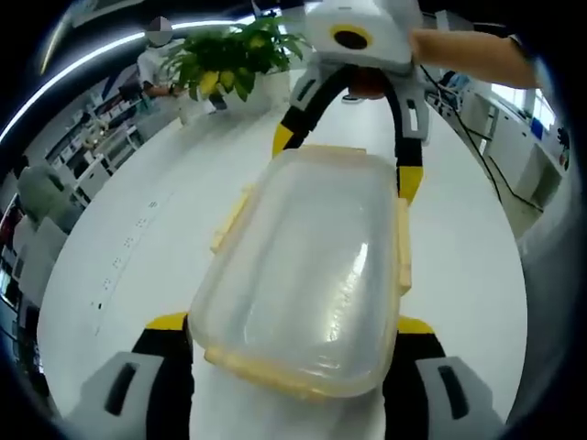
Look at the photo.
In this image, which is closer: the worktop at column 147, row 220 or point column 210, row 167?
the worktop at column 147, row 220

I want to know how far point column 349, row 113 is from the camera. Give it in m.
0.386m

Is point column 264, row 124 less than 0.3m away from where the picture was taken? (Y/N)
N

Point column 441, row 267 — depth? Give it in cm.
14.4cm

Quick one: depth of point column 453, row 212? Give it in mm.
177mm

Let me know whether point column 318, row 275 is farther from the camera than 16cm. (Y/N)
N

